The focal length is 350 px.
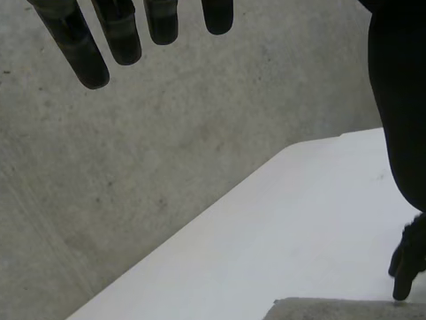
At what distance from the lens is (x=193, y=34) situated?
2.762 ft

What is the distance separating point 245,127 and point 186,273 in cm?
46.2

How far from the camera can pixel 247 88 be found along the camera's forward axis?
93.3cm

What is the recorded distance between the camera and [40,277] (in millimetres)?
611

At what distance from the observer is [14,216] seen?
1.957 feet

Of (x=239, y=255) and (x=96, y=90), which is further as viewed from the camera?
(x=96, y=90)

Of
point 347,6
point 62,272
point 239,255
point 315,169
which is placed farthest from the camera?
point 347,6

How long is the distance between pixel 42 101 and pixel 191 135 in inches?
12.54

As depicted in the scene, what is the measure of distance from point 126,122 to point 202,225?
26.8 cm

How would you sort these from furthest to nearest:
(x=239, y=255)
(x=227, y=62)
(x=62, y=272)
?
(x=227, y=62)
(x=62, y=272)
(x=239, y=255)

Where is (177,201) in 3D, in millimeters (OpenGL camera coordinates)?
(-80, -94, -781)

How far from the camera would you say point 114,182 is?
70.1 centimetres

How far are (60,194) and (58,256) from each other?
113 mm

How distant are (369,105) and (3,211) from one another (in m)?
1.226

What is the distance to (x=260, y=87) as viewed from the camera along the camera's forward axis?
963 millimetres

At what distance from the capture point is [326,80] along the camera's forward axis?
1.149 m

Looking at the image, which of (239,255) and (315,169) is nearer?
(239,255)

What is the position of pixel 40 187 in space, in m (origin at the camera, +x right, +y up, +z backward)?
(-0.305, -0.049, -0.623)

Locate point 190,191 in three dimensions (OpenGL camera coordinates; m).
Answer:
(-0.051, -0.072, -0.804)

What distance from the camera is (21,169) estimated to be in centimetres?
60.8

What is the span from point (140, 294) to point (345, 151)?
0.505 m

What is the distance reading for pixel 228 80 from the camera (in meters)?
0.897

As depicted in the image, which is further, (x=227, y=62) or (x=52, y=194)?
(x=227, y=62)
